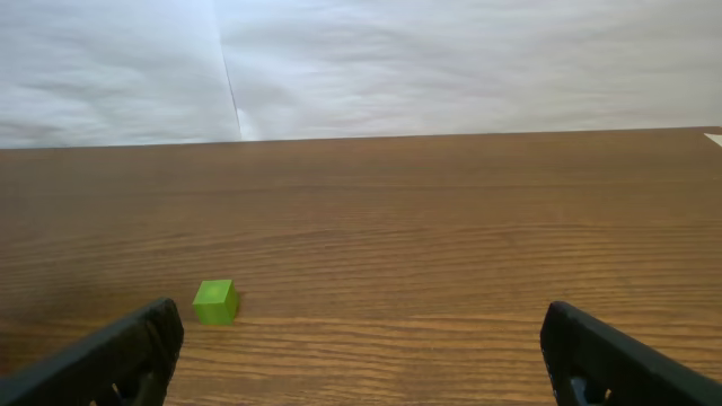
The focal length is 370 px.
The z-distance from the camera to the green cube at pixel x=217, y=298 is 30.9 centimetres.
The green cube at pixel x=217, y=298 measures 3.7 centimetres across.
